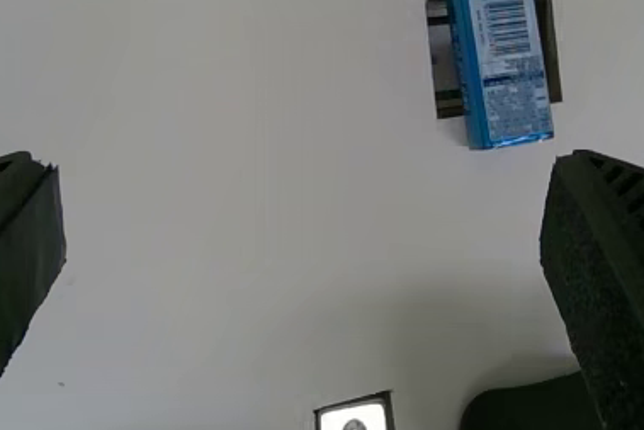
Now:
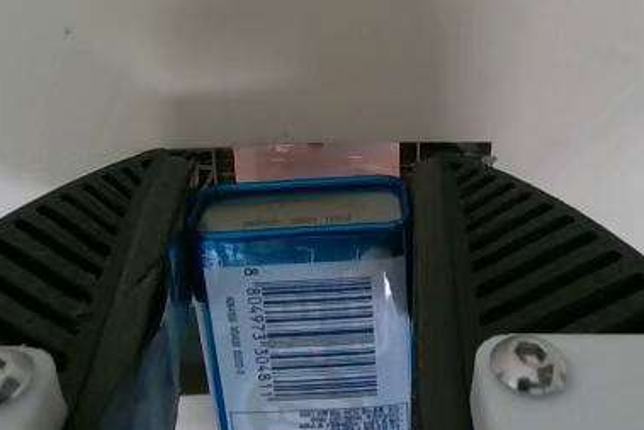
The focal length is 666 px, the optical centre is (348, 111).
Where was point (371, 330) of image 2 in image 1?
[525, 21]
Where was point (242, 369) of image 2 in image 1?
[483, 42]
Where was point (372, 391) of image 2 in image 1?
[529, 49]
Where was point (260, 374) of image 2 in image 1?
[490, 43]
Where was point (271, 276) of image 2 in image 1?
[490, 0]
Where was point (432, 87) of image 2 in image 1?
out of view
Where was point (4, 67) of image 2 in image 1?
out of view
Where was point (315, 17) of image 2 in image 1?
out of view
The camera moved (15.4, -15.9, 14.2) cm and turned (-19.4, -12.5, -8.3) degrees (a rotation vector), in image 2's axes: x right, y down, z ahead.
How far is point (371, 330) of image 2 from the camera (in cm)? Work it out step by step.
Same point in image 1: (525, 21)
Lens distortion: small
Corrected for the turn = (525, 21) rotated by (19.4, 12.5, 8.3) degrees = (758, -206)
Disparity in y = -206 − 330 = -536 px
Pixels from centre = -206 − 111 = -317 px
Depth = (focal length × move down − pixels from centre × move ahead) ÷ disparity = (666 × (-15.9) − (-317) × 14.2) ÷ (-536) = (-10589.4 − (-4501.4)) ÷ (-536) = -6088 ÷ (-536) = 11.4 cm
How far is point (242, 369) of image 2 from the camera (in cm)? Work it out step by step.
Same point in image 1: (483, 42)
Lens distortion: small
Corrected for the turn = (483, 42) rotated by (19.4, 12.5, 8.3) degrees = (696, -183)
Disparity in y = -183 − 369 = -552 px
Pixels from centre = -183 − 111 = -294 px
Depth = (focal length × move down − pixels from centre × move ahead) ÷ disparity = (666 × (-15.9) − (-294) × 14.2) ÷ (-552) = (-10589.4 − (-4174.8)) ÷ (-552) = -6414.6 ÷ (-552) = 11.6 cm
